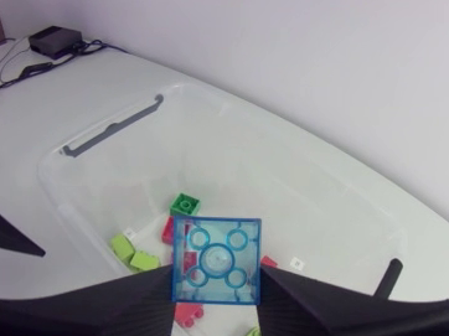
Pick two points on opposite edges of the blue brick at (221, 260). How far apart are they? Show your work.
Actual size ≈ 3.1 cm
Edges: (172, 259), (260, 262)
Apparent size = √((260 - 172)² + (262 - 259)²) = 88 px
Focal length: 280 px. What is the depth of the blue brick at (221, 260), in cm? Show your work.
Distance from the camera = focal length · actual size / apparent size = 280 · 3.1 / 88 = 9.9 cm
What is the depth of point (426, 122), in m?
0.367
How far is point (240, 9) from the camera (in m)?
0.448
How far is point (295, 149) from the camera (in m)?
0.239
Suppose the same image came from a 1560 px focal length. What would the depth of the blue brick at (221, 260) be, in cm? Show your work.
Distance from the camera = focal length · actual size / apparent size = 1560 · 3.1 / 88 = 55.0 cm
